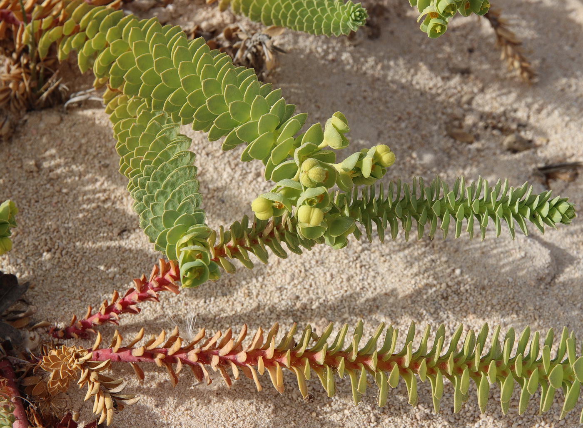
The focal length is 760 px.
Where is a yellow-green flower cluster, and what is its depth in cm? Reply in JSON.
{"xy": [320, 180], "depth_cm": 18.1}
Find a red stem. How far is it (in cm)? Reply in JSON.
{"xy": [125, 303], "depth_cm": 21.7}
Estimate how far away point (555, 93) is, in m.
0.310
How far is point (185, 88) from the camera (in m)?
0.206
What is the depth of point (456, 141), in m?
0.295
